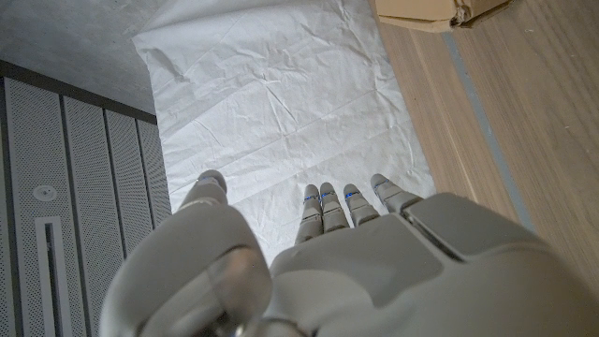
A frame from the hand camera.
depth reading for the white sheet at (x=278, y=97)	657 millimetres
